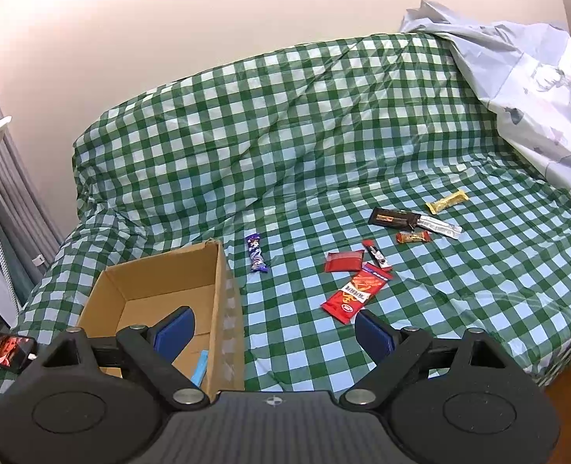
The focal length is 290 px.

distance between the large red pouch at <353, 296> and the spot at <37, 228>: 44.5 in
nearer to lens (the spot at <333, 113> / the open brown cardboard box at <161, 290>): the open brown cardboard box at <161, 290>
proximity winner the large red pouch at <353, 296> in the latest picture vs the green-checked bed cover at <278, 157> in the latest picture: the large red pouch
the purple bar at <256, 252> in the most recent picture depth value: 25.6 in
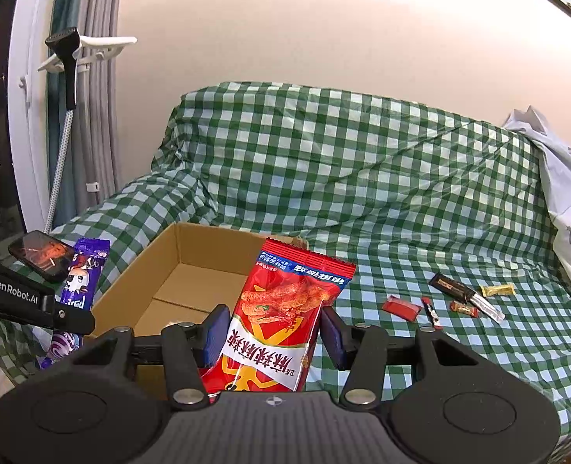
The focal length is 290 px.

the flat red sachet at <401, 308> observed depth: 22.7 in
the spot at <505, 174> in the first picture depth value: 26.8 in
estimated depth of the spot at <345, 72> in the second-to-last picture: 27.8 in
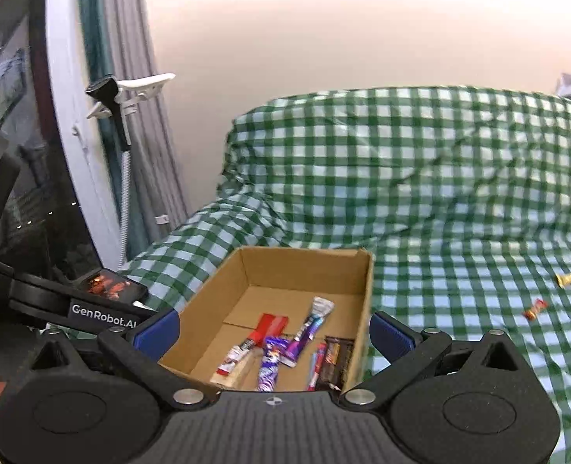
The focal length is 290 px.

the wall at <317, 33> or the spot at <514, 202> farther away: the wall at <317, 33>
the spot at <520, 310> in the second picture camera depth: 22.3 in
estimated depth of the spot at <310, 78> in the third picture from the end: 27.7 in
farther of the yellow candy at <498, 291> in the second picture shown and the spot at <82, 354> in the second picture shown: the yellow candy at <498, 291> in the second picture shown
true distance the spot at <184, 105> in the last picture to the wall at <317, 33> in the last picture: 23.1 in
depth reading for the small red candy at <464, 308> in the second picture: 22.5 in
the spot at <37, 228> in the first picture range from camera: 32.4 in
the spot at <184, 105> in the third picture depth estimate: 41.0 in
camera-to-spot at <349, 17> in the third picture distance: 28.7 in
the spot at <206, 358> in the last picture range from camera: 18.2 in
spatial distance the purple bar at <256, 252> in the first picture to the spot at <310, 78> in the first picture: 19.0 in
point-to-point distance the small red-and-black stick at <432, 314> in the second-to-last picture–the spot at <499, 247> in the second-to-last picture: 18.1 in
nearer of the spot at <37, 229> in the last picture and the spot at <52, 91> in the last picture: the spot at <52, 91> in the last picture
